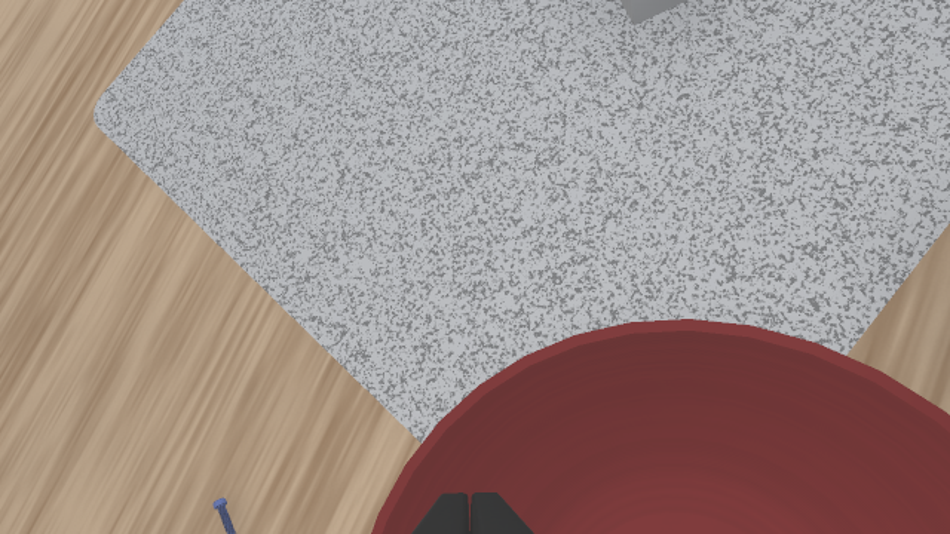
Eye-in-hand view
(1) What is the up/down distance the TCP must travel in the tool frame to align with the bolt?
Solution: down 54 millimetres
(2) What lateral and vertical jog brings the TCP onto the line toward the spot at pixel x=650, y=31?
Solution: right 72 millimetres, up 116 millimetres
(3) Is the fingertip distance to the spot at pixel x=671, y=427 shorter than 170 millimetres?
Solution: yes
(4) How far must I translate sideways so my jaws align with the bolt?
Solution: left 85 millimetres
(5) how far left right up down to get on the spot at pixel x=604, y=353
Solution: right 37 millimetres, up 25 millimetres
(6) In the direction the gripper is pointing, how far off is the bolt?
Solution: 81 millimetres
